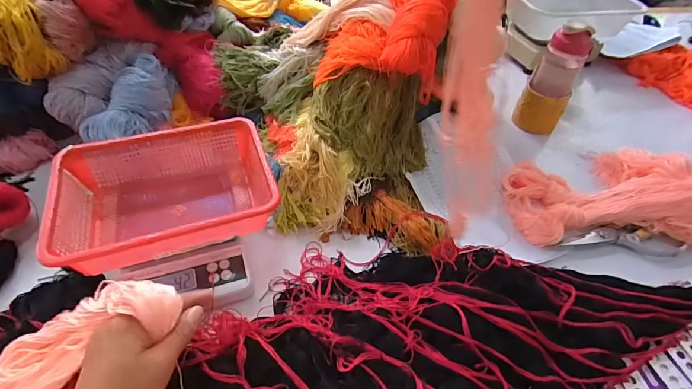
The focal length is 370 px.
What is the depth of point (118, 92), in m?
0.533
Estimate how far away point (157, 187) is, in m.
0.444
